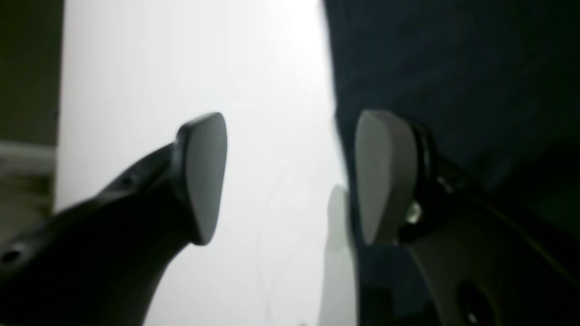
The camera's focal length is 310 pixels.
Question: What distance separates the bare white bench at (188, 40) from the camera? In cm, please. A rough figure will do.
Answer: 34 cm

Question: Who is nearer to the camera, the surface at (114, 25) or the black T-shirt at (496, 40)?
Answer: the black T-shirt at (496, 40)

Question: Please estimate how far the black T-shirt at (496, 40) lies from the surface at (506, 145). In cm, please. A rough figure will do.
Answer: 6 cm

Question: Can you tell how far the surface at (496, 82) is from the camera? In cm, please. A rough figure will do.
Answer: 16 cm

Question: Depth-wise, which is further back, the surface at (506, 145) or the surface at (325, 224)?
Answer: the surface at (325, 224)

